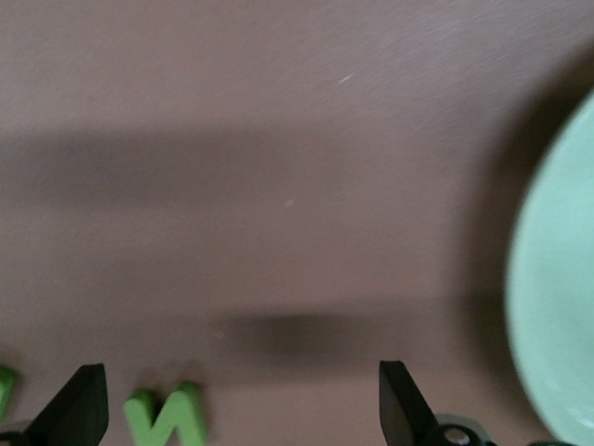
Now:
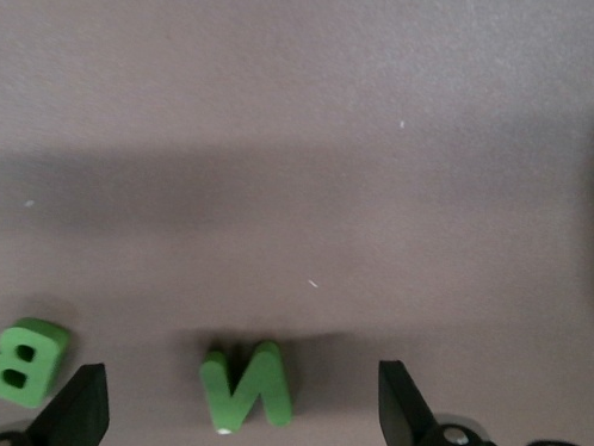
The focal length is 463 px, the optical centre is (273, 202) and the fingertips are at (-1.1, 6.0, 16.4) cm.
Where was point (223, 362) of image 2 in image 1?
[146, 400]
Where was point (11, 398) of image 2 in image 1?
out of view
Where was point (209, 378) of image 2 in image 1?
[131, 414]
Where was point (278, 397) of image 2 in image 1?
[191, 429]
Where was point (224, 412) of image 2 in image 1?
[146, 441]
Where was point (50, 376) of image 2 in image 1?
out of view
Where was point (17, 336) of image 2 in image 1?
out of view
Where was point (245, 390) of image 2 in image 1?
[162, 424]
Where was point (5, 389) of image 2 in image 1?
out of view
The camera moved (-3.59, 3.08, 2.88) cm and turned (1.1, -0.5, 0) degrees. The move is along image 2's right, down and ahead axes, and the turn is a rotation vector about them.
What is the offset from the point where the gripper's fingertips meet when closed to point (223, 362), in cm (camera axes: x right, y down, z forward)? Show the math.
Same point in image 1: (146, 400)
Lens distortion: small
Without the rotation = (146, 400) rotated by (-1.1, 0.5, 0) degrees = (149, 410)
Shift in x = 149 - 223 = -74 px
Pixels from centre = 149 - 273 = -124 px
Depth = (focal length × move right - pixels from centre × move ahead) / shift = (463 × (-3.59) - (-124) × 2.88) / (-74) = (-1662.17 - (-357.12)) / (-74) = -1305.05 / (-74) = 17.6 cm
Right of the camera = (x - centre x) × depth / focal length = (223 - 273) × 17.6 / 463 = -1.9 cm
Down from the camera = (y - centre y) × depth / focal length = (362 - 202) × 17.6 / 463 = 6.1 cm
From the fingertips = (right, down, depth) - fingertips = (-1.9, 6.1, 17.6) - (-1.1, 6.0, 16.4) = (-0.8, 0.1, 1.2) cm
Between the fingers? maybe
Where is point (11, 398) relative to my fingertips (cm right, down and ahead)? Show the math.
Same point in image 1: out of view, so can't triangulate
Depth ≈ 17.3 cm
Right of the camera = (x - centre x) × depth / focal length = (11 - 273) × 17.3 / 463 = -9.8 cm
Down from the camera = (y - centre y) × depth / focal length = (398 - 202) × 17.3 / 463 = 7.3 cm
From the fingertips = (right, down, depth) - fingertips = (-9.8, 7.3, 17.3) - (-1.1, 6.0, 16.4) = (-8.7, 1.3, 0.9) cm
Between the fingers? no
